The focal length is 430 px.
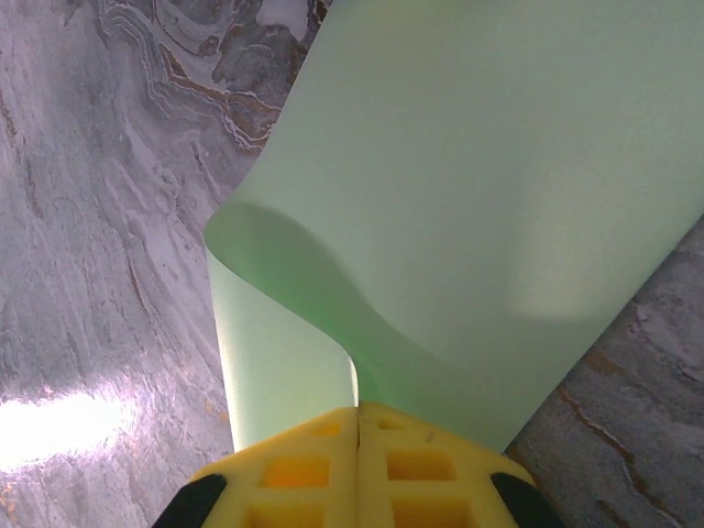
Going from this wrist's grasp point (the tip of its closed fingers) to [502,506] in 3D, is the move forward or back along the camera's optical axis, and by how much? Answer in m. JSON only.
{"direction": "back", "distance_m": 0.038}

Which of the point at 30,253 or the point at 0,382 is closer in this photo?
the point at 30,253

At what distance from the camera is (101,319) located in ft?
0.586

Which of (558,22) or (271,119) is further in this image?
(271,119)

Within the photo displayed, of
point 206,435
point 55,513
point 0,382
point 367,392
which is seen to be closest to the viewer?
point 367,392

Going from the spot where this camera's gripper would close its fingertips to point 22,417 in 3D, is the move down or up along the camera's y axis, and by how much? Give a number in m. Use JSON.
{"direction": "down", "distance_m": 0.044}

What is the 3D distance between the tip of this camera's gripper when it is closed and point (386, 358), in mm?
19

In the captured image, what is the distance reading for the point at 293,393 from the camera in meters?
0.122

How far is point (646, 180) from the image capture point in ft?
0.255

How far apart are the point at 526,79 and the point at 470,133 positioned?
0.049ft

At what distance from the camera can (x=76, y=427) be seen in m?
0.190

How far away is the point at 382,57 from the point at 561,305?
0.071 meters

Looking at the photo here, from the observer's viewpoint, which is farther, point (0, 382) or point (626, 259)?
point (0, 382)

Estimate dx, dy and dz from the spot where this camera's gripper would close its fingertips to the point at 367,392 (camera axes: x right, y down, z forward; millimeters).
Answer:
(3, -3, 15)

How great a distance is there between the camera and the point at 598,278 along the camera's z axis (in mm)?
82

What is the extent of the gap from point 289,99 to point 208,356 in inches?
3.38

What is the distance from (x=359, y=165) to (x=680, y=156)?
0.066m

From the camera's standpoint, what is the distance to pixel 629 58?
0.079 m

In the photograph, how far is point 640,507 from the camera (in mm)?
79

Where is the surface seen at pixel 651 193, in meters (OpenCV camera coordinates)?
(0.054, -0.013, 0.077)

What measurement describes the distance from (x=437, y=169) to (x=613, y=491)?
74mm

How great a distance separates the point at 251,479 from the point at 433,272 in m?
0.057

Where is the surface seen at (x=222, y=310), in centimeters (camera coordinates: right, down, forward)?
(-4.2, 1.5, 13.8)

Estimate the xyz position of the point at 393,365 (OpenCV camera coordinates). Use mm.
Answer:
(10, 25, 105)

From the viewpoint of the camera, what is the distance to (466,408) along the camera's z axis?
3.76 inches

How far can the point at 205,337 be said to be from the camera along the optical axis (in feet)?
0.470

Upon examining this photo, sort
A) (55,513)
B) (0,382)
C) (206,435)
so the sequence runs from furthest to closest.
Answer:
(0,382), (55,513), (206,435)
